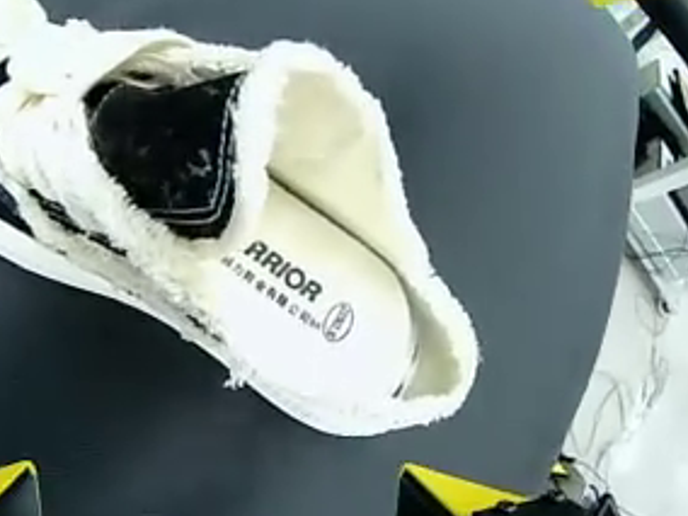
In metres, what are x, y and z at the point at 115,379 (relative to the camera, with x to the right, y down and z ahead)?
(-0.090, 0.048, 0.185)

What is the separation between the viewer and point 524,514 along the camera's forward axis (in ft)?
0.237

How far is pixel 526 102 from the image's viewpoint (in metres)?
0.354

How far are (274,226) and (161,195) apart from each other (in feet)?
0.313

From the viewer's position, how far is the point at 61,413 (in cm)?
17.1

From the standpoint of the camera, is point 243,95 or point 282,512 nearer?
point 243,95

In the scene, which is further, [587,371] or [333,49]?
[587,371]

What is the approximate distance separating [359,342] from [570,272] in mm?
191

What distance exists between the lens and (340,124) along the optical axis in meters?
0.147

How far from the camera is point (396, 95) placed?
0.957 ft

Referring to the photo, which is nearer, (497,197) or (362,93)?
(362,93)

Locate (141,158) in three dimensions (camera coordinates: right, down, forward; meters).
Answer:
(-0.048, -0.025, 0.116)

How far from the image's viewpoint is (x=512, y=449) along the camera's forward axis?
26.9 cm

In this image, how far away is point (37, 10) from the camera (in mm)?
127

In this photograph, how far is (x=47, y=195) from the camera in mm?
126

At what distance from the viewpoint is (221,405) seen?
20.2cm

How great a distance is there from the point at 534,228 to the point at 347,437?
18.3cm

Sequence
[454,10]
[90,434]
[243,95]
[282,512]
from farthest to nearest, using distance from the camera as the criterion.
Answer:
[454,10] → [282,512] → [90,434] → [243,95]

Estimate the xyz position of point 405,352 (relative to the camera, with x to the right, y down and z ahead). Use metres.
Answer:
(0.027, 0.040, 0.219)

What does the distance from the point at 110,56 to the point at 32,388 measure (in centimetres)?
13.0

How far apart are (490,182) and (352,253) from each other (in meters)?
0.136

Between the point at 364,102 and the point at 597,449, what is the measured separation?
5.536 ft

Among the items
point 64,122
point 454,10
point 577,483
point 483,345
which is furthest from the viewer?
point 577,483
